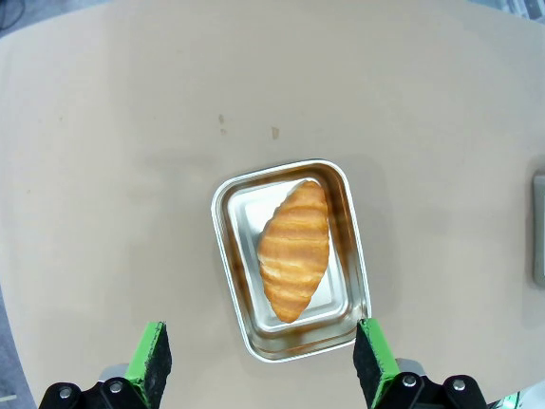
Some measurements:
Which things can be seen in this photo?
A croissant in a metal tray on a beige table, two black and green gripper fingers, and part of a grey object at the right edge.
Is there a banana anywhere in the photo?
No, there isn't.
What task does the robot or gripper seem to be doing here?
Handling food, perhaps picking up or placing it
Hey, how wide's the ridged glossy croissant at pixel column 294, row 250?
approximately 70 mm
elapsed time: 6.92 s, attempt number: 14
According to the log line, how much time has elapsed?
6.92 s
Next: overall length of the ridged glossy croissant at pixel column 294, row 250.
approximately 135 mm
